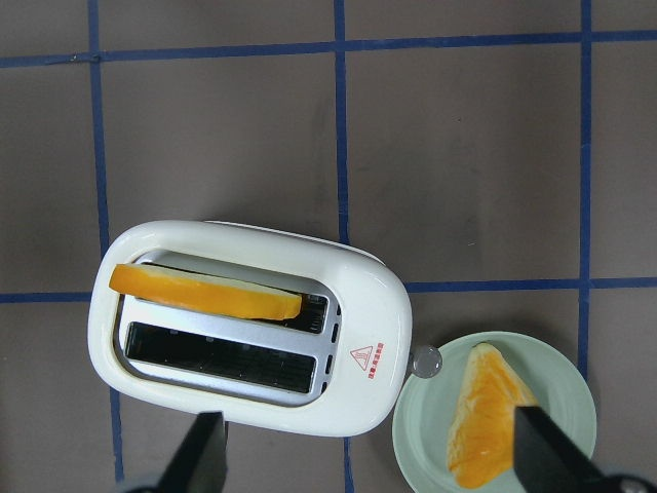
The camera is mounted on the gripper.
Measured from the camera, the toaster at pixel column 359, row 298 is three hundred twenty millimetres away.
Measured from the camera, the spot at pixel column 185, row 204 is four hundred eighty-three millimetres away.
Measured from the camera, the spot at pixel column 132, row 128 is four hundred seventy-eight millimetres away.
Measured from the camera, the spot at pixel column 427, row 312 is four hundred eighty-four millimetres away.
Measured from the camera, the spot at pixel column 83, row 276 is four hundred ninety-three millimetres away.
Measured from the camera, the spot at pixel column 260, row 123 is four hundred seventy-four millimetres away.
